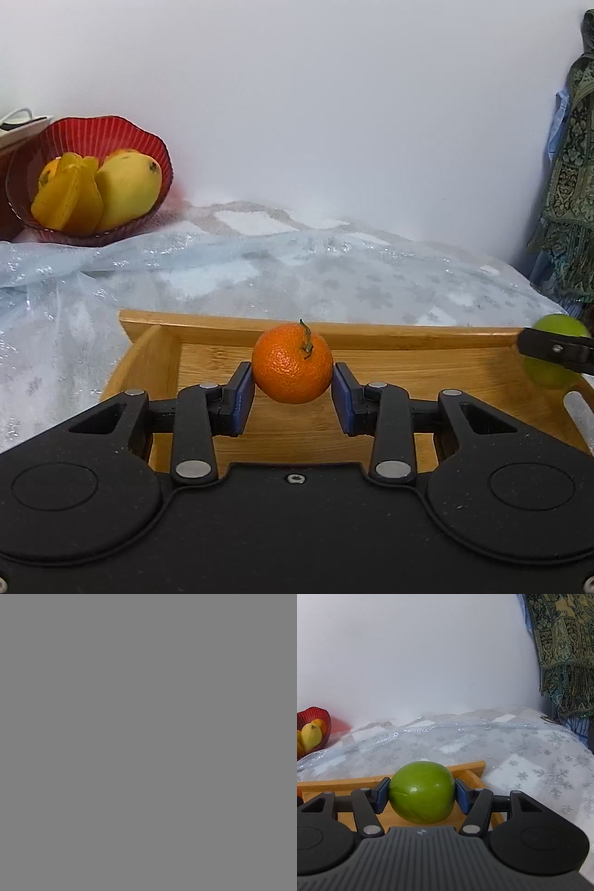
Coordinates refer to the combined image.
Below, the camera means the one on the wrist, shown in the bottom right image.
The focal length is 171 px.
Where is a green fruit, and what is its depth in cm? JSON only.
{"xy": [422, 791], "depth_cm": 11.1}
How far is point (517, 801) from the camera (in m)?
0.07
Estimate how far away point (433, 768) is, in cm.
12.5
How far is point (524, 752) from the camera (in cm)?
26.3
